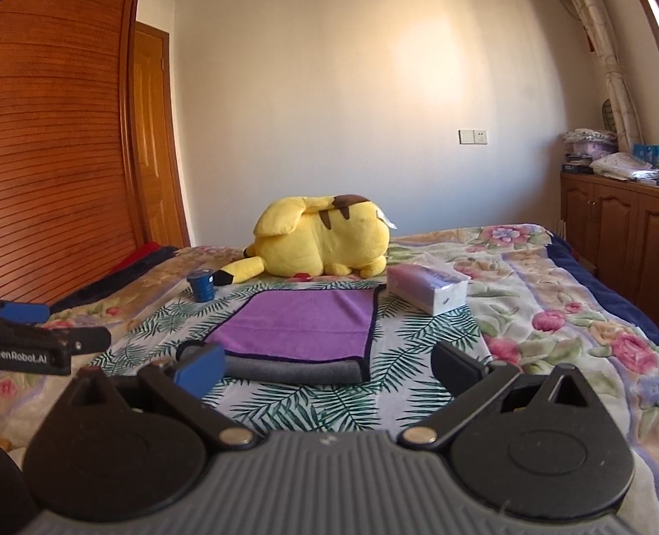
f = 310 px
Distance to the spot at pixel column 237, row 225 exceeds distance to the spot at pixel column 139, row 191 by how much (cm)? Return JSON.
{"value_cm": 100.5}
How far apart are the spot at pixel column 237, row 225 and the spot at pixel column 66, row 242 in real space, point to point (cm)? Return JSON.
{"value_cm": 133.6}
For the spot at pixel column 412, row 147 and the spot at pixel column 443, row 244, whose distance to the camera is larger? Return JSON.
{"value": "spot at pixel column 412, row 147"}
